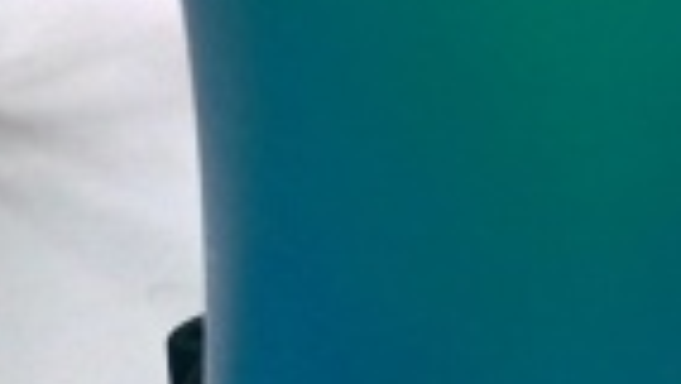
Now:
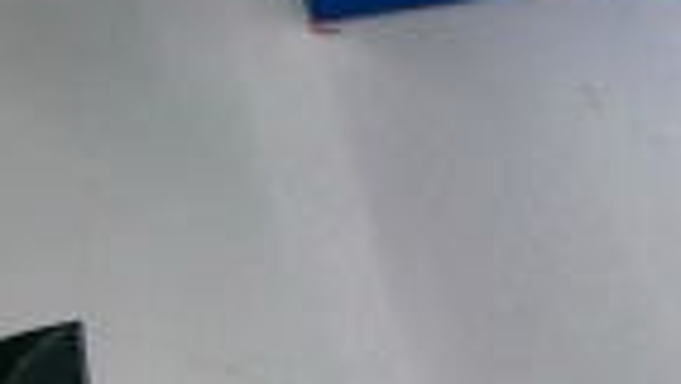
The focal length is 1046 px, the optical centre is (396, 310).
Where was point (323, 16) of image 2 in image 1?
hidden
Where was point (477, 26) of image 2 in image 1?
hidden
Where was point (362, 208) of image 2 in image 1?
hidden
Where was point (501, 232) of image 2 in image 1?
hidden
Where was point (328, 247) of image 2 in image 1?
hidden
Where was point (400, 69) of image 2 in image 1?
hidden
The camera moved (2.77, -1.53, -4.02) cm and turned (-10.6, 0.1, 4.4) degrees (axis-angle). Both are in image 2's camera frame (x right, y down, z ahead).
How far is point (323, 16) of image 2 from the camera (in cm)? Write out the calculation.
Match in image 1: hidden, so can't triangulate
Estimated depth ≈ 36.2 cm
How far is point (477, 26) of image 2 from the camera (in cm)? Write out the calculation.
Match in image 1: hidden, so can't triangulate
Estimated depth ≈ 36.6 cm
